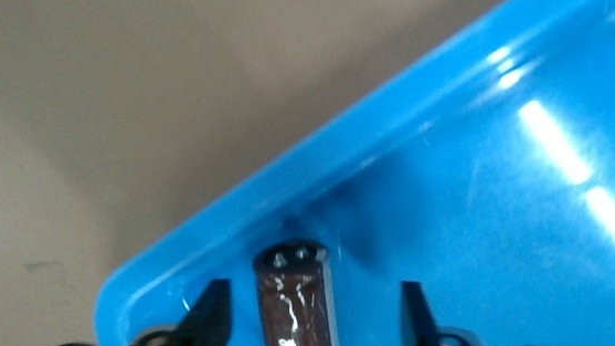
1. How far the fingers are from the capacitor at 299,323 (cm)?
The fingertips are 1.9 centimeters from the capacitor at 299,323.
